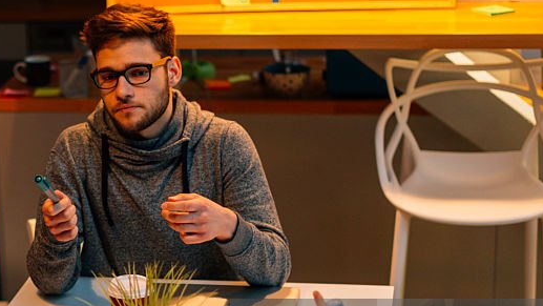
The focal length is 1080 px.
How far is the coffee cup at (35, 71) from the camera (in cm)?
378.7
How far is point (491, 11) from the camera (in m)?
2.961
